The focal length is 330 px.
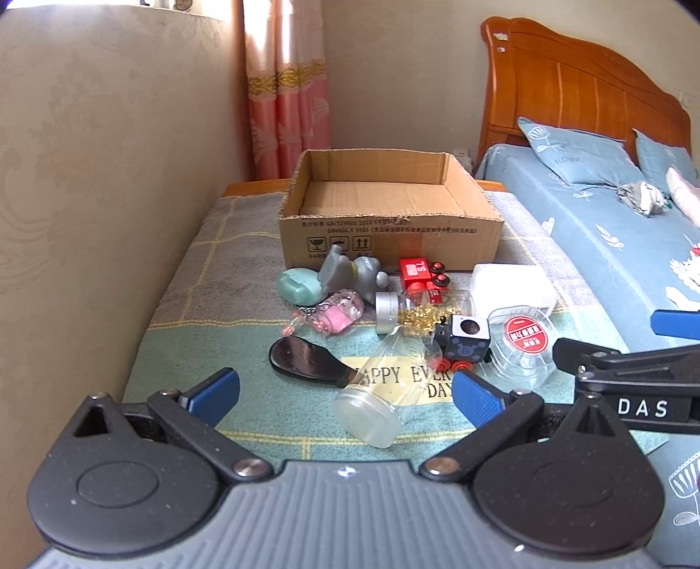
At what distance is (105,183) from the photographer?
0.246 metres

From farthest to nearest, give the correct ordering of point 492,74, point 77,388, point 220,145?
point 492,74 → point 220,145 → point 77,388

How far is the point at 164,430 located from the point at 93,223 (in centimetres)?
26.4

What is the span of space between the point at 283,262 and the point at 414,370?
208mm

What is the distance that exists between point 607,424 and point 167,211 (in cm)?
47.9

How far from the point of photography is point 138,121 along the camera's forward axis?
11.26 inches

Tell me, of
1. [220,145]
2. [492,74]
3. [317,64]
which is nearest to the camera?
[220,145]

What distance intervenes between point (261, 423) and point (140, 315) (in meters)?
0.198

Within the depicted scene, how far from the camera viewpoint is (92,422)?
0.226 feet

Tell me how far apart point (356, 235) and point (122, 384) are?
0.967 feet

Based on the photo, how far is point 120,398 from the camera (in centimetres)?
25.9

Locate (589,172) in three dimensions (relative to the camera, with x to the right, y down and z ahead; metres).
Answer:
(0.936, -0.469, 0.931)

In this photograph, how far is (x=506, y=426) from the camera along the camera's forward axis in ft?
0.237

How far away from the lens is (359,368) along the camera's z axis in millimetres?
284

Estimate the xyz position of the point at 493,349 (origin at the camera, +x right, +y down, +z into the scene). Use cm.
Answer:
(12.7, 4.7, 26.0)

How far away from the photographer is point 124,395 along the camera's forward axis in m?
0.267

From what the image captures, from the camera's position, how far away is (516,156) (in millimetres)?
1079

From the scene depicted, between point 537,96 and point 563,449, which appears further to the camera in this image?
point 537,96

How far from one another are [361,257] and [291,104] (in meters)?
0.538

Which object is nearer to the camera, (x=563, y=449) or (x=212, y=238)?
(x=563, y=449)

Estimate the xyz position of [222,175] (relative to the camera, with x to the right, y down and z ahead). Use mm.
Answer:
(-253, -244, 603)

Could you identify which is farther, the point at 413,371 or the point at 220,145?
the point at 220,145

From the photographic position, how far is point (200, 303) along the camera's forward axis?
0.341 meters
